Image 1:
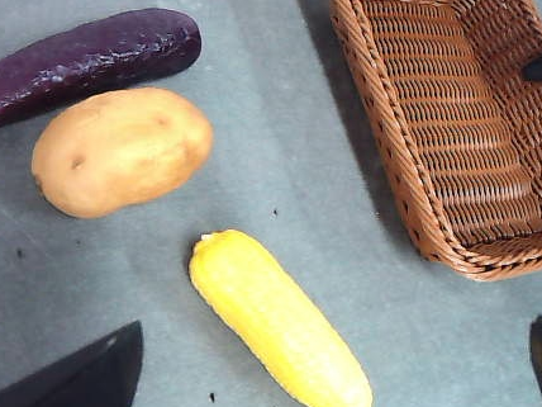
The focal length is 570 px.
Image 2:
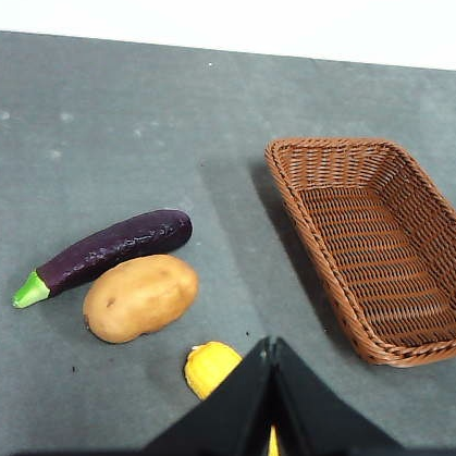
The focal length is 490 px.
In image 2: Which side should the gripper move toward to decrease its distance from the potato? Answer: left
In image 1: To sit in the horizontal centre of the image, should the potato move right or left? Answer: right
